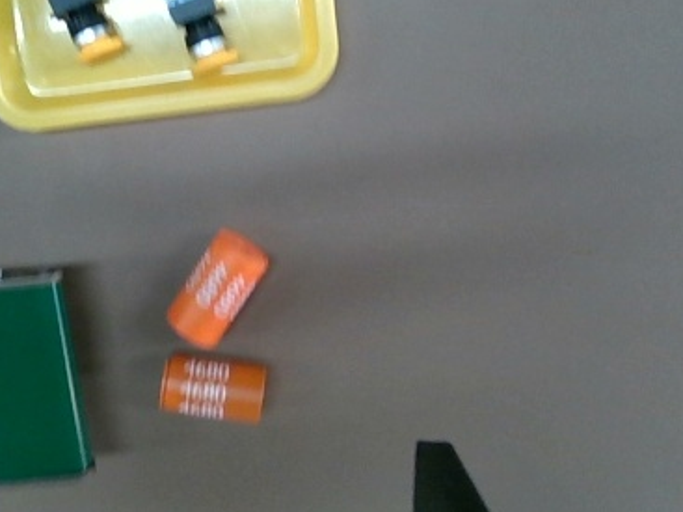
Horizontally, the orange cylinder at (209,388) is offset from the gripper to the left.
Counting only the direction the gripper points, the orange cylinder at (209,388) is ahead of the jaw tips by 0.39 metres.
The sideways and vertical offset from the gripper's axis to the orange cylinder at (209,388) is 0.02 metres to the left and 0.14 metres down.
